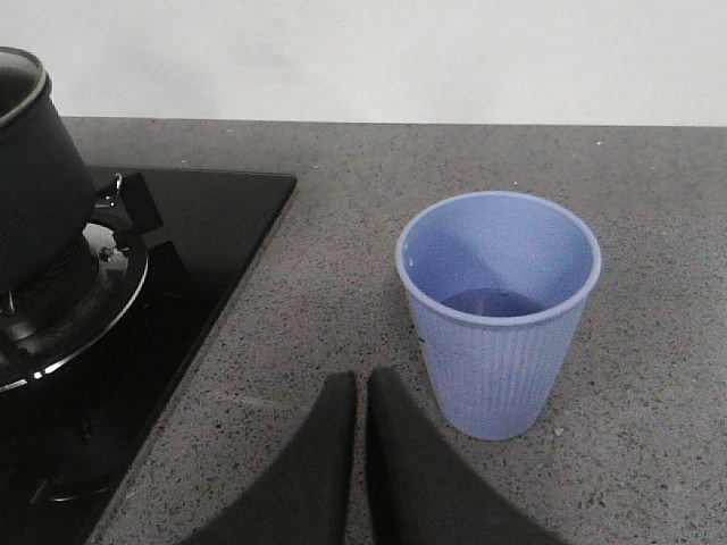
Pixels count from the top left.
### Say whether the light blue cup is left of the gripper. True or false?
False.

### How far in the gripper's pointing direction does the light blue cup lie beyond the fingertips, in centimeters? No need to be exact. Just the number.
8

